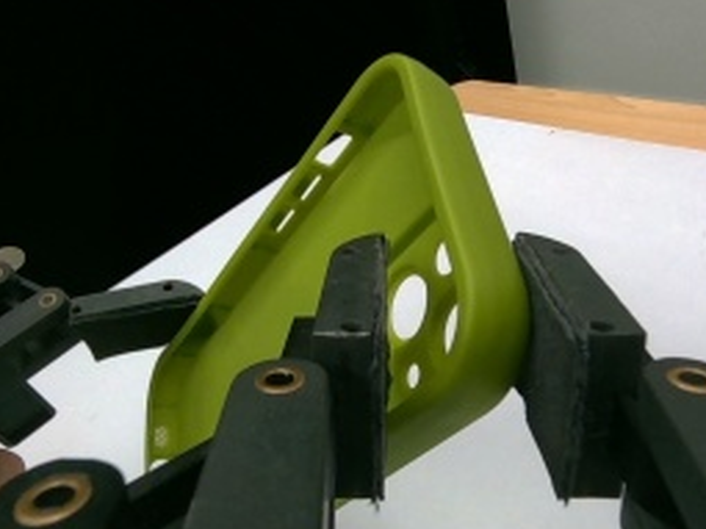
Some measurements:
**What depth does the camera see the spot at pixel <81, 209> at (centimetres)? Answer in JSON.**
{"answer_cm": 106.1}

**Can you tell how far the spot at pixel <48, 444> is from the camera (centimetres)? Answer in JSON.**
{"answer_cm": 36.8}

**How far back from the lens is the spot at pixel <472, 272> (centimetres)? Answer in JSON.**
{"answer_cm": 8.4}

